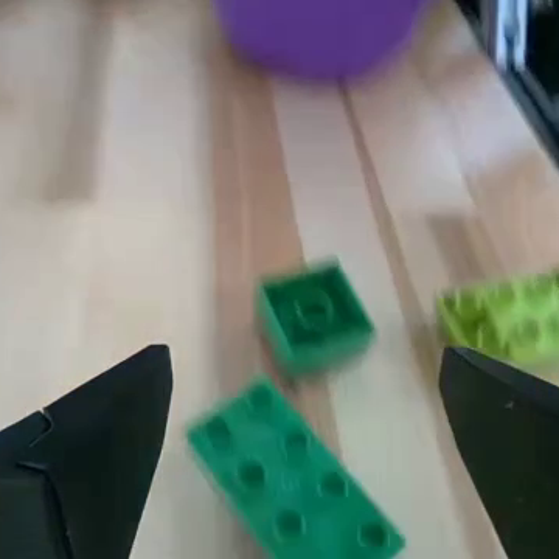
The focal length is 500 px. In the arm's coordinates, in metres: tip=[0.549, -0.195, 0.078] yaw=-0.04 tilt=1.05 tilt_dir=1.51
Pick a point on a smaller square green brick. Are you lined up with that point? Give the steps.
Smaller square green brick: pixel (312, 315)
Spot straight below the gripper: (295, 456)
Error right in the picture ≈ 0.008 m
Error up in the picture ≈ 0.050 m
Picture right, in the arm's axes = (cos(yaw), sin(yaw)) = (cos(-0.04), sin(-0.04)) = (0.999, -0.040)
Picture up, in the arm's axes = (-sin(yaw), cos(yaw)) = (0.040, 0.999)
Move = error right · picture right + error up · picture up = 0.008 · (0.999, -0.040) + 0.050 · (0.040, 0.999) = (0.010, 0.050) m
New position = tip + move = (0.549, -0.195) + (0.010, 0.050) = (0.559, -0.145) m
Length of the move = √(0.010² + 0.050²) = 0.051 m
Lined up (within 0.02 m)? 0.051 ≥ 0.02, so no
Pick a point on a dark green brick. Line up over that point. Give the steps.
Dark green brick: pixel (291, 475)
Spot straight below the gripper: (295, 456)
Error right in the picture ≈ -0.002 m
Error up in the picture ≈ -0.005 m
Picture right, in the arm's axes = (cos(yaw), sin(yaw)) = (cos(-0.04), sin(-0.04)) = (0.999, -0.040)
Picture up, in the arm's axes = (-sin(yaw), cos(yaw)) = (0.040, 0.999)
Move = error right · picture right + error up · picture up = -0.002 · (0.999, -0.040) + (-0.005) · (0.040, 0.999) = (-0.002, -0.005) m
New position = tip + move = (0.549, -0.195) + (-0.002, -0.005) = (0.547, -0.200) m
Length of the move = √((-0.002)² + (-0.005)²) = 0.005 m
Lined up before the move (within 0.02 m)? 0.005 < 0.02, so yes
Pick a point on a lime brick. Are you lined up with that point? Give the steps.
Lime brick: pixel (530, 311)
Spot straight below the gripper: (295, 456)
Error right in the picture ≈ 0.088 m
Error up in the picture ≈ 0.055 m
Picture right, in the arm's axes = (cos(yaw), sin(yaw)) = (cos(-0.04), sin(-0.04)) = (0.999, -0.040)
Picture up, in the arm's axes = (-sin(yaw), cos(yaw)) = (0.040, 0.999)
Move = error right · picture right + error up · picture up = 0.088 · (0.999, -0.040) + 0.055 · (0.040, 0.999) = (0.090, 0.051) m
New position = tip + move = (0.549, -0.195) + (0.090, 0.051) = (0.639, -0.144) m
Length of the move = √(0.090² + 0.051²) = 0.103 m
Lined up (within 0.02 m)? 0.103 ≥ 0.02, so no
